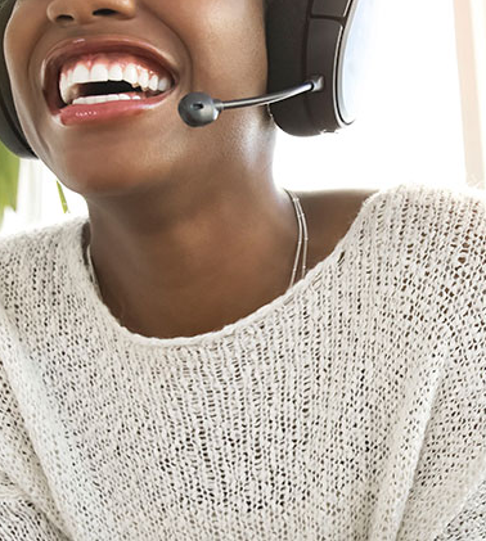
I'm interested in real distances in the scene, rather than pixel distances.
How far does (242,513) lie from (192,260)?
0.20 meters

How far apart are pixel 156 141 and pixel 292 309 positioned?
0.17 metres

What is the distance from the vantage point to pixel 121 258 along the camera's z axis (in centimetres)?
100

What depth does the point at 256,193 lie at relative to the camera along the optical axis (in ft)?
3.22

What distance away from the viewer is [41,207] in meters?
2.45

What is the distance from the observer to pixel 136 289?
3.29 feet

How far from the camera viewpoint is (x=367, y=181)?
2203 millimetres

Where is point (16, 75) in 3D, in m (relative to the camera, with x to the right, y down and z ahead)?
(-0.17, -0.15, 0.94)

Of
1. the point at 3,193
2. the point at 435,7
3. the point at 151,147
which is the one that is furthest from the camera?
the point at 435,7

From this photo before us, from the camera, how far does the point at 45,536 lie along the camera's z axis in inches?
36.9

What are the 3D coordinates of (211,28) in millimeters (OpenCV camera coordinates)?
(-23, -172, 903)

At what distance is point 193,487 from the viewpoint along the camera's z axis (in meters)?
0.92

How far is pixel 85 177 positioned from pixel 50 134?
2.1 inches

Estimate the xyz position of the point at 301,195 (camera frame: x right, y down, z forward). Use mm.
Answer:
(49, -63, 1071)

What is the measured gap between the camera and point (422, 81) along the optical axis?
232cm

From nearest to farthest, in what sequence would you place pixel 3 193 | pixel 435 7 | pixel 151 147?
1. pixel 151 147
2. pixel 3 193
3. pixel 435 7

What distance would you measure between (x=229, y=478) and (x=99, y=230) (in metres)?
0.23

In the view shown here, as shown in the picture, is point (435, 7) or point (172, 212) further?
point (435, 7)

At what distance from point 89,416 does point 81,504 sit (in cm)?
7

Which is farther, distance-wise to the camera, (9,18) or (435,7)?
(435,7)

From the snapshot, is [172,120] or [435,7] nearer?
[172,120]

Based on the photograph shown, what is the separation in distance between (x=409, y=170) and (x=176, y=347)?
54.8 inches

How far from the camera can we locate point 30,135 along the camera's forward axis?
3.24ft
